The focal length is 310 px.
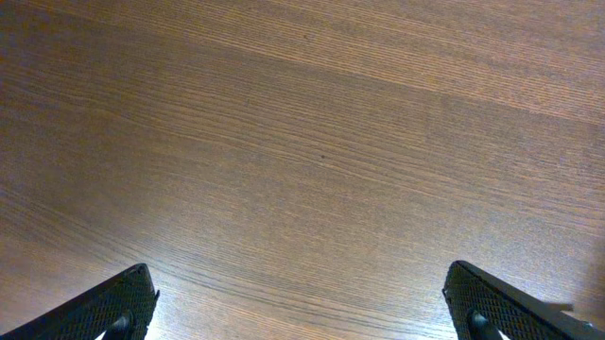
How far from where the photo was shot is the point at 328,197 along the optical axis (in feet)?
1.085

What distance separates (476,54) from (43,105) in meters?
0.492

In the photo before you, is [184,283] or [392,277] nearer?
[392,277]

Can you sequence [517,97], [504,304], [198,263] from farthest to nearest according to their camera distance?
[198,263]
[517,97]
[504,304]

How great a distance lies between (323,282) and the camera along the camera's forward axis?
13.16 inches

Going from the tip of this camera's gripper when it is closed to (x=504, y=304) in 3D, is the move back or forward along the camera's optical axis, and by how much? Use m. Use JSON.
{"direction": "back", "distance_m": 0.026}

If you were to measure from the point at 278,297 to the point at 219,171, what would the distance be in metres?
0.155

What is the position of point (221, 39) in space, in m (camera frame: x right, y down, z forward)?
(-0.091, -0.145, 0.338)

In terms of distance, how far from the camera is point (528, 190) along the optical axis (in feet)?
1.010

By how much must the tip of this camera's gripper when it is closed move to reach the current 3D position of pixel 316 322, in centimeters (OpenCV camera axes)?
(1.5, 13.4, 24.2)

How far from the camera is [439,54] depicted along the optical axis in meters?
0.313

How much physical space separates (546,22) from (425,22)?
116 mm

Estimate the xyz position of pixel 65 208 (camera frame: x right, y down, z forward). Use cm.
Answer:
(-28.7, 4.5, 36.5)

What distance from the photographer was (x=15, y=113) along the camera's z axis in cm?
36.8

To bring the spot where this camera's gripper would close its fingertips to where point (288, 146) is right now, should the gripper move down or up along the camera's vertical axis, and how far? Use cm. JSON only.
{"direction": "up", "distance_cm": 6.0}

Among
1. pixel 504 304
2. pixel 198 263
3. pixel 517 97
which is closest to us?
pixel 504 304

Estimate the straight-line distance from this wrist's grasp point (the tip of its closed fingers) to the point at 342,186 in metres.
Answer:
0.238

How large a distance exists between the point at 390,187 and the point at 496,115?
128 mm

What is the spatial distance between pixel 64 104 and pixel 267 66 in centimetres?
24.8

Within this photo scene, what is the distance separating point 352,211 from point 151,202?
0.751ft

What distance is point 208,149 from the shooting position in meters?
0.344

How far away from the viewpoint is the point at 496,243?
313 mm

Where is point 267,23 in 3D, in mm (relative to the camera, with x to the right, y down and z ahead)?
(-39, -160, 331)

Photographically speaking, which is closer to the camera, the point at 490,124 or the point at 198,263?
the point at 490,124

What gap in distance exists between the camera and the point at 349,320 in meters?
0.333

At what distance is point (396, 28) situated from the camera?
0.317 metres

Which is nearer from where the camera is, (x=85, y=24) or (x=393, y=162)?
(x=393, y=162)
